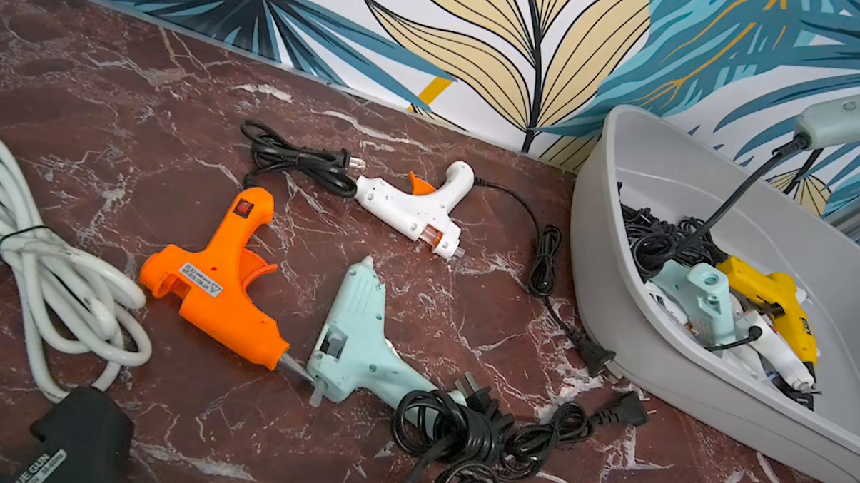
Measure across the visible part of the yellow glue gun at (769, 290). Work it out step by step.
Actual span ≈ 12.4 cm
Edge pixels: (737, 257), (815, 338)
Span in pixels = √((815 - 737)² + (338 - 257)²) = 112 px
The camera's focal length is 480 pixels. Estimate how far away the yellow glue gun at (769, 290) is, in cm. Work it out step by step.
Distance from the camera = focal length · actual span / span in pixels = 480 · 12.4 / 112 = 53.1 cm
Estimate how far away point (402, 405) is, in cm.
27.4
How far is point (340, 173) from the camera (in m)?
0.406
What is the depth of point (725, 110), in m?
0.594
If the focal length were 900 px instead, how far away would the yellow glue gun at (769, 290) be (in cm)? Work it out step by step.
Distance from the camera = focal length · actual span / span in pixels = 900 · 12.4 / 112 = 99.6 cm
